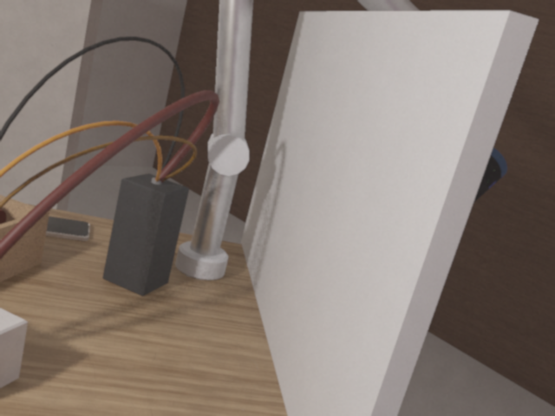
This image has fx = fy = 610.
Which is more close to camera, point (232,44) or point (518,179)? point (232,44)
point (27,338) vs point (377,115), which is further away point (27,338)
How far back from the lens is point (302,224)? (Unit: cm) about 73 cm
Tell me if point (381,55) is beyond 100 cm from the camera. no
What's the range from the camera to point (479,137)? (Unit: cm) about 39 cm
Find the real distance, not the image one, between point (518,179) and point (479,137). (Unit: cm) about 249 cm
